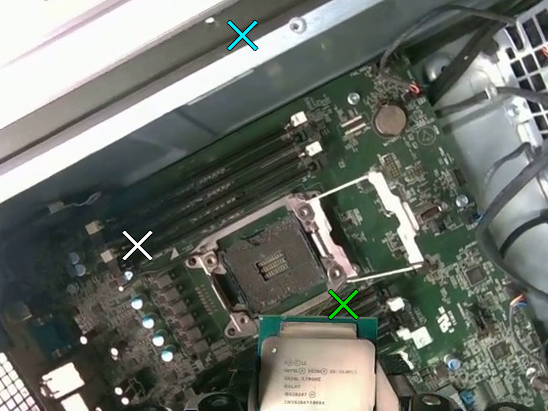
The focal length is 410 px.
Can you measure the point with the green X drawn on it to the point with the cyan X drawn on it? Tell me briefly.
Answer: Close to 20.3 cm.
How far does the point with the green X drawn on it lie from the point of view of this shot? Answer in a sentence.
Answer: I'd say 27.6 cm.
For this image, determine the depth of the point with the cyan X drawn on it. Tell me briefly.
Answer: Maybe 12.3 cm.
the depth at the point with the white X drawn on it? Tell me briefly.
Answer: Roughly 28.0 cm from the viewpoint.
